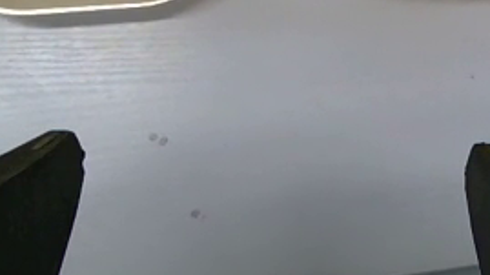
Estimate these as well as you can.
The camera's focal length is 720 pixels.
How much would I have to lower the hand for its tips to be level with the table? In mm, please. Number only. 208
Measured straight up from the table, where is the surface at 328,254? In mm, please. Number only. 0
